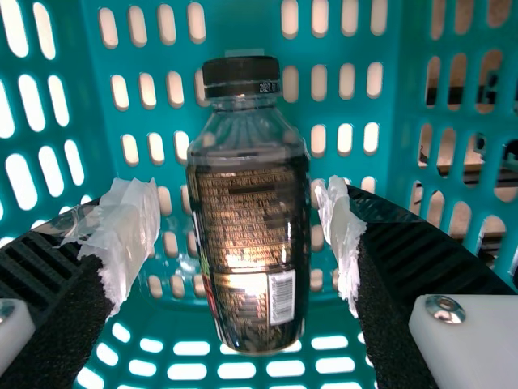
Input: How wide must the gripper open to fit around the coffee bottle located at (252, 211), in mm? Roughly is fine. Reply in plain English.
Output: The real-world width of the coffee bottle located at (252, 211) is close to 60 mm.
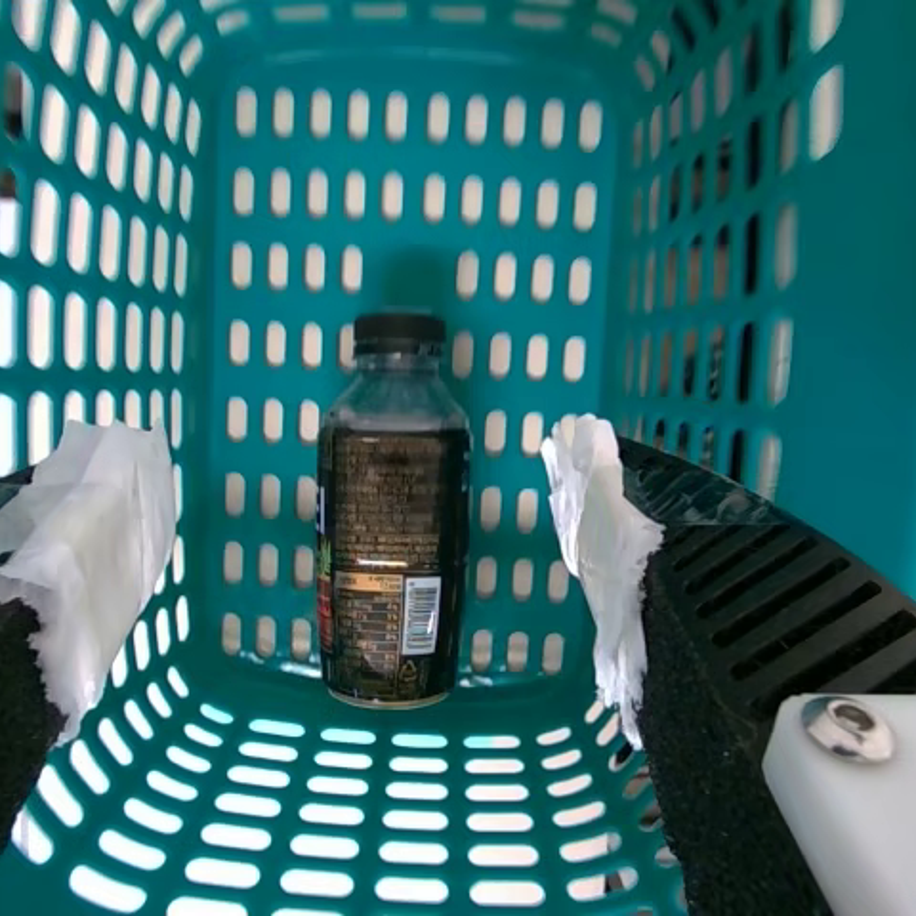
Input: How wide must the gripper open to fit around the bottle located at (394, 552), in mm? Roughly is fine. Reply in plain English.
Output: The real-world width of the bottle located at (394, 552) is close to 61 mm.
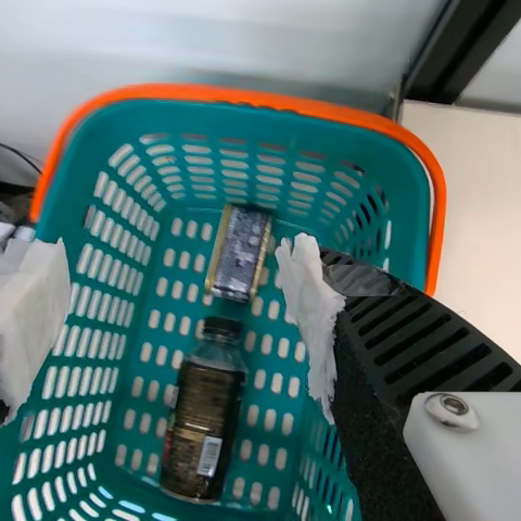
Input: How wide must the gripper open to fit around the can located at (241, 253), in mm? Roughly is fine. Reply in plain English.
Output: The real-world width of the can located at (241, 253) is close to 51 mm.
